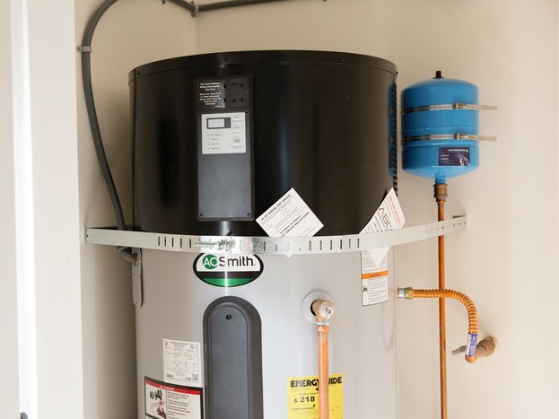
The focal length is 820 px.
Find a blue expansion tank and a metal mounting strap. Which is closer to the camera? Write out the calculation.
Blue expansion tank: at (441, 127), depth ~ 208.5 cm
Metal mounting strap: at (275, 243), depth ~ 179.7 cm
Comparison: 179.7 < 208.5
Answer: metal mounting strap
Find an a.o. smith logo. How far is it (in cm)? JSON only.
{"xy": [227, 269], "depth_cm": 185.9}
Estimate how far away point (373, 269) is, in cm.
193.9
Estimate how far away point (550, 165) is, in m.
2.15
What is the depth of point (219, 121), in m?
1.81
